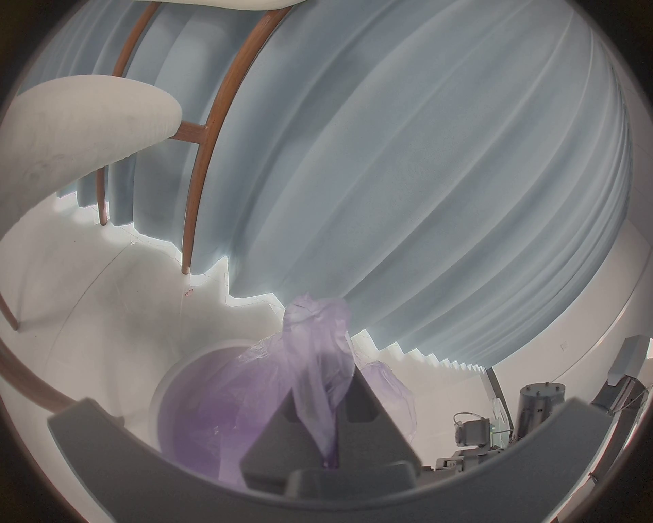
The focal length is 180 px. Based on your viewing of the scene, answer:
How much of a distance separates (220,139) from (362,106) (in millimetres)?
226

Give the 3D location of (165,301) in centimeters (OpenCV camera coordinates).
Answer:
(-41.2, 10.1, 34.6)

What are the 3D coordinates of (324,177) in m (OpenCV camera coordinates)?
(-0.004, -0.149, 0.292)

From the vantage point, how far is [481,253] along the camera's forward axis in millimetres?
426

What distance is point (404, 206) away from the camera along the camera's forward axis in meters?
0.30

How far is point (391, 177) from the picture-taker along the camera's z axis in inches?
11.95

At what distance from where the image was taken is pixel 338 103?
20.3 centimetres

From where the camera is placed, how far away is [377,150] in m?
0.30

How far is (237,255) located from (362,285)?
14.12 inches

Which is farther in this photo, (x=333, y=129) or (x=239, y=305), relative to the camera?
(x=239, y=305)

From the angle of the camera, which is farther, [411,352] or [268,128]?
[411,352]

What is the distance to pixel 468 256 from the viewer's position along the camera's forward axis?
0.45 metres

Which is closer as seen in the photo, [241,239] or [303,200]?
[303,200]

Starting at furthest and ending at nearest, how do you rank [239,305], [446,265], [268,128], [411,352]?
[411,352] → [239,305] → [446,265] → [268,128]

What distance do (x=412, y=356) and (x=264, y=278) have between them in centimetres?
86.1

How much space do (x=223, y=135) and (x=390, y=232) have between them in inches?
13.23

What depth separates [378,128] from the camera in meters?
0.25

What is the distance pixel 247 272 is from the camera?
40.1cm

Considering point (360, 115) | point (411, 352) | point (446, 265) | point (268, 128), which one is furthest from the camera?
point (411, 352)

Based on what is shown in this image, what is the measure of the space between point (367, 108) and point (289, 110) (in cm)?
16.4

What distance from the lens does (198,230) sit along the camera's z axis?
0.33 metres

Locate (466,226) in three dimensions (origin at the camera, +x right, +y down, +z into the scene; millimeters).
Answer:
(322, -83, 335)

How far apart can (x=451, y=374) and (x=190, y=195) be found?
1.58m
